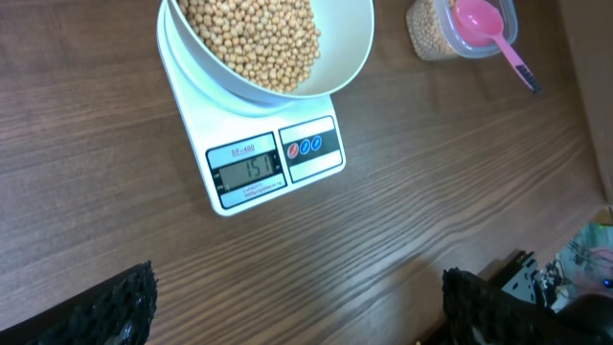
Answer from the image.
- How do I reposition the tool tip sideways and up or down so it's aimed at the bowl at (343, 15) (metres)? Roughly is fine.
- Right: 0.03 m; up: 0.08 m.
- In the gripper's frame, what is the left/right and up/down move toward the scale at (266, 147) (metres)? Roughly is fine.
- Left: 0.04 m; down: 0.04 m.
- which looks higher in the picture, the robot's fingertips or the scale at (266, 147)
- The scale at (266, 147).
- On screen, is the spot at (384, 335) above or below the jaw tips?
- Below.
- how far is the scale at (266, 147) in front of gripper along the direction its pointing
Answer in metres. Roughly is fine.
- 0.20 m.
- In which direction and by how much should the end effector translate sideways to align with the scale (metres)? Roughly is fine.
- Left: 0.04 m.
